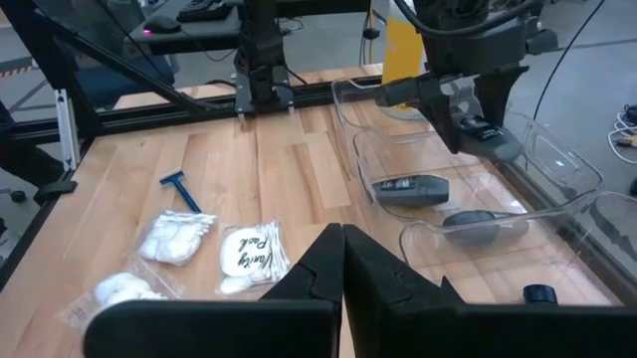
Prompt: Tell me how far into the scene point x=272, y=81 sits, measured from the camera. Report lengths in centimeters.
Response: 66.9

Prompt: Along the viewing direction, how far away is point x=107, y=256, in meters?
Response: 0.434

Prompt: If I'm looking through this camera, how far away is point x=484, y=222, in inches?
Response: 15.0

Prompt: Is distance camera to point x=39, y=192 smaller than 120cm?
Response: yes

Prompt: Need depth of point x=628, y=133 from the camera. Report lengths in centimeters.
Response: 194.6

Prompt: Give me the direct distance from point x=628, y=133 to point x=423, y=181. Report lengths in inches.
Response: 91.6

